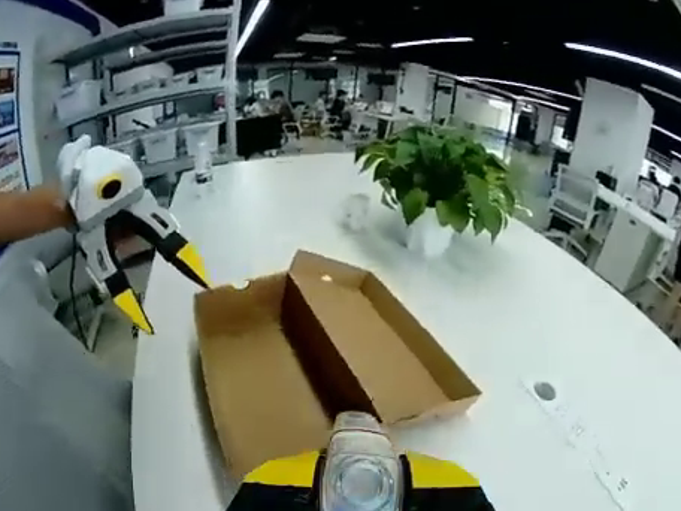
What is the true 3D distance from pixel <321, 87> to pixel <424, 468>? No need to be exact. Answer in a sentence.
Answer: My estimate is 7048 millimeters.
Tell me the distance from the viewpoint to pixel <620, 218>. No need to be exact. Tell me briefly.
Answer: Somewhere near 2031 millimeters.
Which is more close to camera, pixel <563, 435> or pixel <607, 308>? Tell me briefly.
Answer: pixel <563, 435>
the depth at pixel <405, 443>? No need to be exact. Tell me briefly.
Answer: 328 millimeters, roughly.
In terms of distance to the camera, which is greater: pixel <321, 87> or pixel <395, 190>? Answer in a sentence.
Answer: Pixel <321, 87> is the more distant one.
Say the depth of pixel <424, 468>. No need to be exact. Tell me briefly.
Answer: Depth: 78 millimeters.
